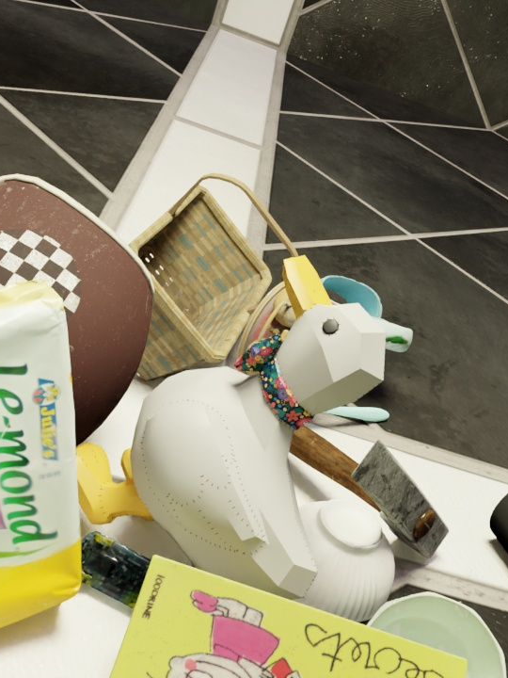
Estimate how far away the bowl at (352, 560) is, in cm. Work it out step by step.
Edges: (347, 501), (347, 619)
Real size ≈ 10.3 cm
Size in pixels = 619 - 501 = 118 px
Focal length ≈ 860 px
Depth = focal length · real size / size in pixels = 860 · 10.3 / 118 = 75.1 cm
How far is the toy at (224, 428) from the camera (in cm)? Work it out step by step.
Edges: (306, 256), (187, 556)
Real size ≈ 25.2 cm
Size in pixels = √((306 - 187)² + (556 - 256)²) = 323 px
Depth = focal length · real size / size in pixels = 860 · 25.2 / 323 = 67.1 cm
